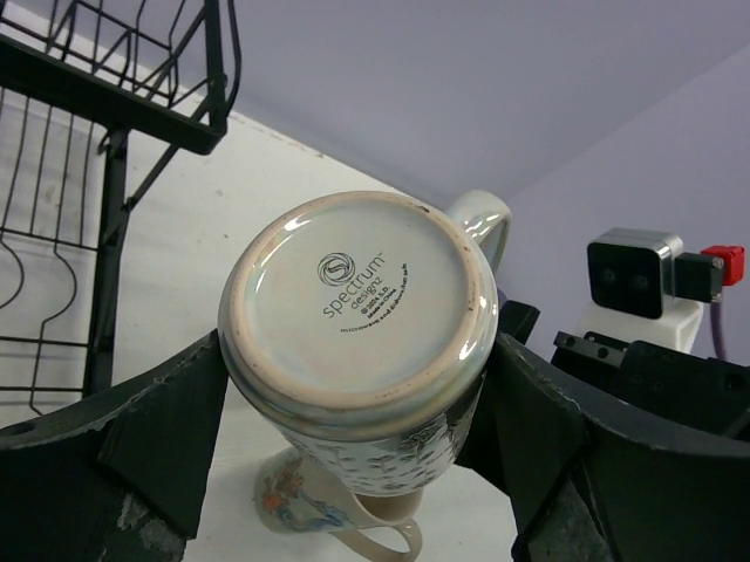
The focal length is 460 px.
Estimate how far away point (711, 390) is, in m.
0.186
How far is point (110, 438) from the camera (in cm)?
7.8
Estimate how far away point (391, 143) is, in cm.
82.8
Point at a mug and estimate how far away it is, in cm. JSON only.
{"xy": [358, 310], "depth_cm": 13.1}
